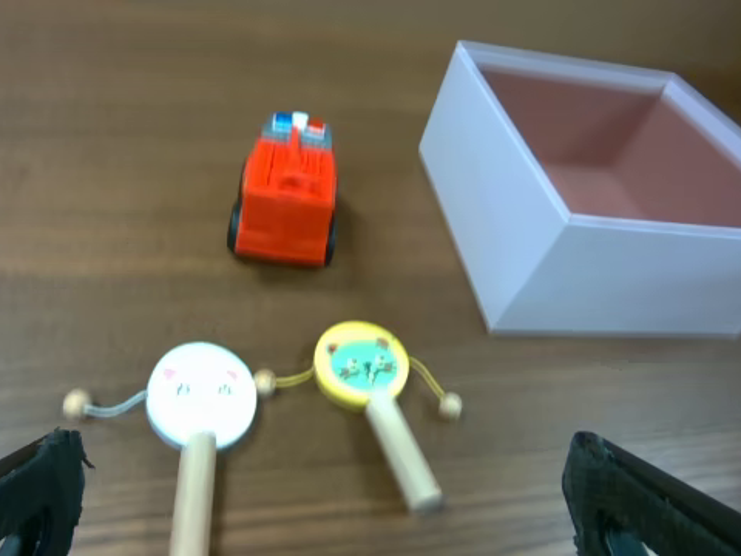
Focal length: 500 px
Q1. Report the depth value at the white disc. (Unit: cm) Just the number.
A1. 22.7

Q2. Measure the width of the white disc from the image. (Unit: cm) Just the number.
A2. 4.8

